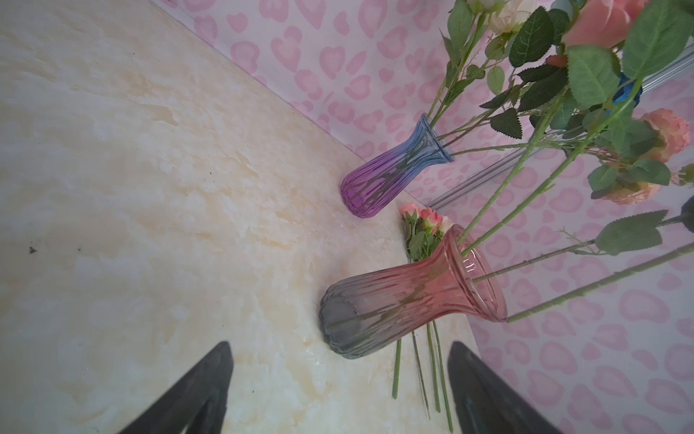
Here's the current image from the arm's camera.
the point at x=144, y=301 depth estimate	22.4 cm.
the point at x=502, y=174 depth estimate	83.1 cm.
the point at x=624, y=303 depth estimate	56.2 cm.
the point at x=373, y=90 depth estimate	60.0 cm.
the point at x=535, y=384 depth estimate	62.3 cm.
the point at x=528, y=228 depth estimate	74.1 cm.
